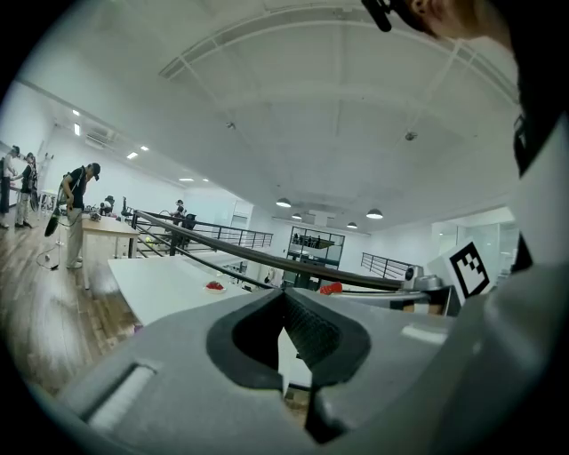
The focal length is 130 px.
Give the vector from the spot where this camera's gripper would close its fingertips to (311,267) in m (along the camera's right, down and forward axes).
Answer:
(0.191, 0.240, 0.780)

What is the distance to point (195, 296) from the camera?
637 mm

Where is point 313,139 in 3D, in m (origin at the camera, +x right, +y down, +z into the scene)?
(0.808, -2.245, 3.139)

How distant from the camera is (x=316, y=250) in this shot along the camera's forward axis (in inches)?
332.82

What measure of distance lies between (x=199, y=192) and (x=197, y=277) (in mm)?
7527

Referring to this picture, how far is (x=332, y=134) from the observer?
282.1 cm

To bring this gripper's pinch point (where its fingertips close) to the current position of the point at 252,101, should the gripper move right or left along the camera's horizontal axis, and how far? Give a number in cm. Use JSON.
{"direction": "left", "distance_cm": 65.1}

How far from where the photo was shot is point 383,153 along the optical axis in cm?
274.4

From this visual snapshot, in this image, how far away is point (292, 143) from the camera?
3426 mm

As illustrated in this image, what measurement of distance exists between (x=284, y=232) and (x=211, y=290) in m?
8.362

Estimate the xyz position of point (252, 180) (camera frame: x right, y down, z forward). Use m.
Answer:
(-1.179, -1.779, 5.149)

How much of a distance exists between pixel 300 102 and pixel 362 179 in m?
3.203

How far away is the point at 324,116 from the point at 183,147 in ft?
10.404

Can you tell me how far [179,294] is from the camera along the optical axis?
0.595 metres

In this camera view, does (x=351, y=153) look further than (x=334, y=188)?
No

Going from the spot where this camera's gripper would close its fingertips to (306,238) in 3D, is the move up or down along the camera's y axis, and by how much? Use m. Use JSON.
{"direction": "down", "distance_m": 0.810}

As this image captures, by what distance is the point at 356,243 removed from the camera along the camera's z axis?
25.348 ft

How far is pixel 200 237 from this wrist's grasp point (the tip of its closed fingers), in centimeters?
130.7

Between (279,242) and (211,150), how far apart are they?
275.68 inches

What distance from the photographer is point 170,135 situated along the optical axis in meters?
1.924

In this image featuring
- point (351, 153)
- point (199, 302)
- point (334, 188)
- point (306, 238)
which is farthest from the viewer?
point (306, 238)

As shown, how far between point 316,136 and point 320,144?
0.963 ft

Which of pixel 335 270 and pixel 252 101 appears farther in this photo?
pixel 252 101

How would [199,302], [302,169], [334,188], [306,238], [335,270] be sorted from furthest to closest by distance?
[306,238]
[334,188]
[302,169]
[335,270]
[199,302]

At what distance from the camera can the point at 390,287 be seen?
75.1 cm

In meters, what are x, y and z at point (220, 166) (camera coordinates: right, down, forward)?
(-1.782, -1.706, 3.522)
